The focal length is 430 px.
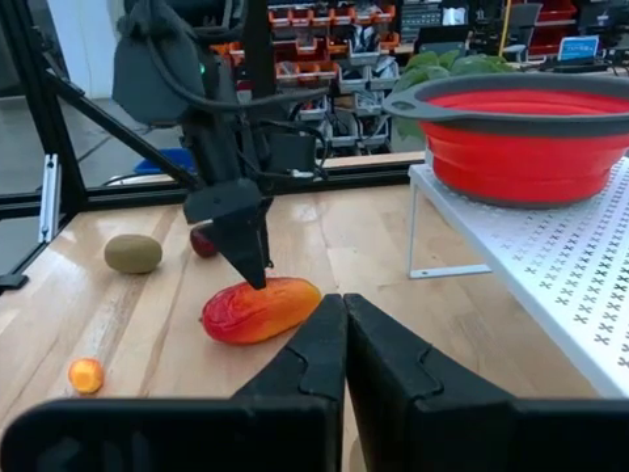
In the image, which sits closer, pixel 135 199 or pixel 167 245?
pixel 167 245

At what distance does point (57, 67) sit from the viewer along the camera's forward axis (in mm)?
649

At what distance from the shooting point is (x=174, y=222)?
0.69m

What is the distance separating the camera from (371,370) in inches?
2.98

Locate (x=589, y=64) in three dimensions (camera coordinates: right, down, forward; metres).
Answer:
(1.513, -0.943, 2.366)

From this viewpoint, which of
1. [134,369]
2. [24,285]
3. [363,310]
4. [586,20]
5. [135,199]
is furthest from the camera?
[586,20]

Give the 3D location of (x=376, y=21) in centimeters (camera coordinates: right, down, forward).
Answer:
(31.8, -110.4, 218.1)

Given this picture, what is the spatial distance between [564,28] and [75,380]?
562.6 centimetres

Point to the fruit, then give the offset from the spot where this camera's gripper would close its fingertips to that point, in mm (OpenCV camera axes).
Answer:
(261,311), offset (-58, 53, 293)

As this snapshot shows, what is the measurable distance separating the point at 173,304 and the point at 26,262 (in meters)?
0.27

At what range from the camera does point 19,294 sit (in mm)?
516

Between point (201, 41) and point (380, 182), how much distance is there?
51.6cm

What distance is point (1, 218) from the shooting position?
72.9 cm

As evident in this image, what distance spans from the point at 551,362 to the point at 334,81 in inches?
85.06

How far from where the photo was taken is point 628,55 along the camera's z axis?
2467 mm

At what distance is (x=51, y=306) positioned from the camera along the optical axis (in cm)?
49.0

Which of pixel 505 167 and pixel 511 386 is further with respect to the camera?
pixel 511 386

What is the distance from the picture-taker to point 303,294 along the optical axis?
1.388ft
